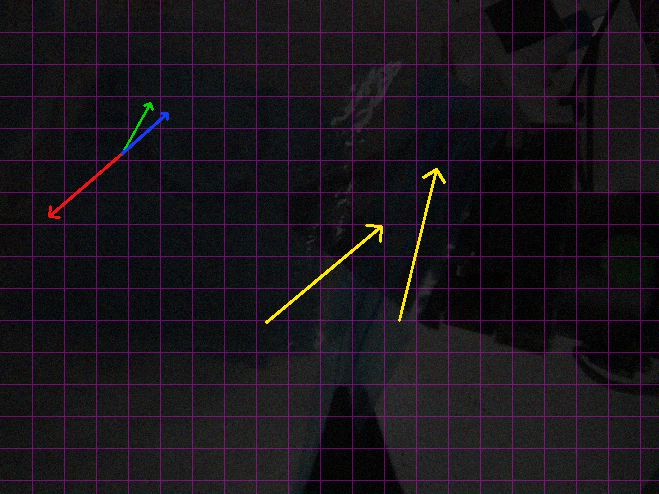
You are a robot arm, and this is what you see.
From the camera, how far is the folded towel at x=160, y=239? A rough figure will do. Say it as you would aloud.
Fifteen centimetres
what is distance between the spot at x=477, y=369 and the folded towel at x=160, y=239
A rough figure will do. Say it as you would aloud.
Twenty-three centimetres
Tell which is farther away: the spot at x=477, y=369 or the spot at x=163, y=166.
The spot at x=477, y=369
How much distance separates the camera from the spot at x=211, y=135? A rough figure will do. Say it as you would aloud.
Fifteen centimetres
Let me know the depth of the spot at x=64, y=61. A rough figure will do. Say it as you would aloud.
Fifteen centimetres
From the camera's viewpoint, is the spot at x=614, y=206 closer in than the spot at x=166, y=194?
Yes
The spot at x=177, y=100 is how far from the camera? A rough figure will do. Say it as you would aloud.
Fifteen centimetres
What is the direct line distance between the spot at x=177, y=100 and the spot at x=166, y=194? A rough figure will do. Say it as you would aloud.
Five centimetres
